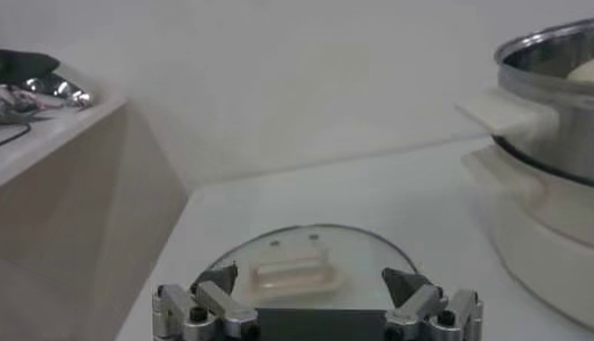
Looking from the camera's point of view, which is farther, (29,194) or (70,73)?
(29,194)

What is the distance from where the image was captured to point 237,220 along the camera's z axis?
605 mm

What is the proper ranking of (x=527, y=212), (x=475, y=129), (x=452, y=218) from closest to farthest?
(x=527, y=212), (x=452, y=218), (x=475, y=129)

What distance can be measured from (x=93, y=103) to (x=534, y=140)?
62.0cm

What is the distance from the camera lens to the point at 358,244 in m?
0.488

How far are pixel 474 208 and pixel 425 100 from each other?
23.5cm

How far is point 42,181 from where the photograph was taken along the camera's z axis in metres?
0.766

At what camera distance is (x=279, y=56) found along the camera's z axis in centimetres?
64.4

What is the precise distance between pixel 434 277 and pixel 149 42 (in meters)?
0.574

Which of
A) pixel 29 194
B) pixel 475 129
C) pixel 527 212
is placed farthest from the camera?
pixel 29 194

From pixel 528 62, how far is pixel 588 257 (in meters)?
0.209

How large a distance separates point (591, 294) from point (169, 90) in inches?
25.56

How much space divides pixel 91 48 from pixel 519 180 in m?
0.672

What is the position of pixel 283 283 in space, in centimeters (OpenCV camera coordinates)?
(-1.4, 12.3, 40.5)

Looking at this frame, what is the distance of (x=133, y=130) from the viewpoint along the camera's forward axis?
0.713 meters

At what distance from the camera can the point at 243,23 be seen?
624mm

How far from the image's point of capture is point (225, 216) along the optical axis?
0.627 metres

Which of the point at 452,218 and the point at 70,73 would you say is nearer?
the point at 452,218

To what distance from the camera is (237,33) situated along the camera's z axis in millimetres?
631

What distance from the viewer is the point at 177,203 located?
781mm

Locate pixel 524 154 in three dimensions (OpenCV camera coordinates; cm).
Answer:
(19.5, -1.4, 32.0)

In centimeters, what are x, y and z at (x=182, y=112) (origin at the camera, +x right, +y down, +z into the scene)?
(-21.2, -10.7, 69.5)

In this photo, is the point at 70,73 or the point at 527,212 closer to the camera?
the point at 527,212
